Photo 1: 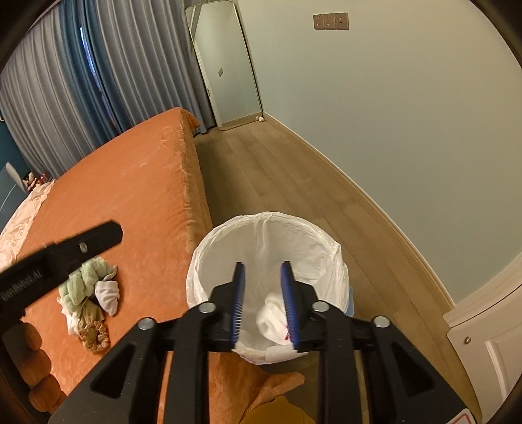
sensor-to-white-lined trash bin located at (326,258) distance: 334 millimeters.
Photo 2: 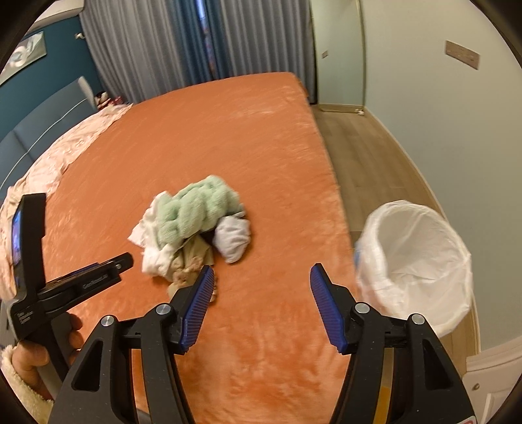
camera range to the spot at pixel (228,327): 265 millimeters.
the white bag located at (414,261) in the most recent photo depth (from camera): 379 millimeters.
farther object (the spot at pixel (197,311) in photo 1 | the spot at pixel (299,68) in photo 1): The spot at pixel (299,68) in photo 1.
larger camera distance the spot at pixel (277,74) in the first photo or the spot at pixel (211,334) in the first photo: The spot at pixel (277,74) in the first photo.
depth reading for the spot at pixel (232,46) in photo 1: 1398 millimeters.
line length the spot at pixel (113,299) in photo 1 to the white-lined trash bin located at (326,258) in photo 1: 431 millimeters.
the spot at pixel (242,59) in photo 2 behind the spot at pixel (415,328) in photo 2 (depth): 1397 millimeters.
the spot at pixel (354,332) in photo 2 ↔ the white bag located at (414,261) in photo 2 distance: 456 millimeters.
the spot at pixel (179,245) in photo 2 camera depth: 308 millimeters.
